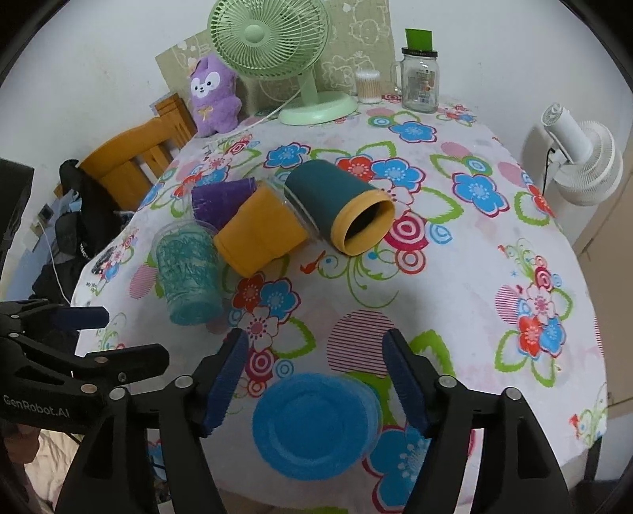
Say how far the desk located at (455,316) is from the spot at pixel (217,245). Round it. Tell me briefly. Somewhere around 22 cm.
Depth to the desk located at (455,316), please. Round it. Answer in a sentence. The depth is 18 cm.
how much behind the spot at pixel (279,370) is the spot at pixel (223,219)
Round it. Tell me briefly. 5 cm behind.
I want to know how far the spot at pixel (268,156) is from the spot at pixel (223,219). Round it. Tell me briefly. approx 19 cm
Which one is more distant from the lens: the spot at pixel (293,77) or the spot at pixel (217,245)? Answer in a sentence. The spot at pixel (293,77) sits farther back.
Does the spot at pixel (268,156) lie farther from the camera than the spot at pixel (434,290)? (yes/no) yes
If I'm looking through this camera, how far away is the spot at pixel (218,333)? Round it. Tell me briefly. Somewhere near 21 cm.
